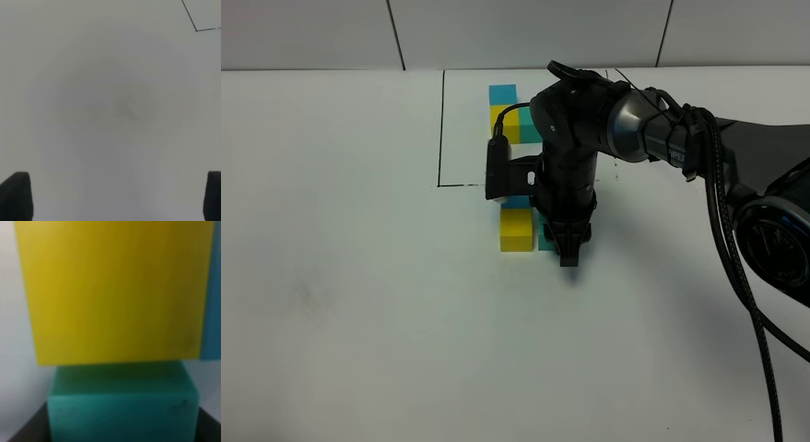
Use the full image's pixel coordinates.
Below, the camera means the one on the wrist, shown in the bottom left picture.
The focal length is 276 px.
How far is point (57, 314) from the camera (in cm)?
7.0
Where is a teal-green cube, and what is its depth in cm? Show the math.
Location: (122, 405)
Edges: (48, 401), (198, 401)
Size in the image = 198 - 48 = 150 px
Real size ≈ 4.4 cm
Depth = focal length * real size / size in the image = 276 * 4.4 / 150 = 8.1 cm
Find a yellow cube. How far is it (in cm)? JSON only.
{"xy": [113, 290], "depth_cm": 6.9}
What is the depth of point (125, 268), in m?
0.07
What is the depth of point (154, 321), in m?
0.07
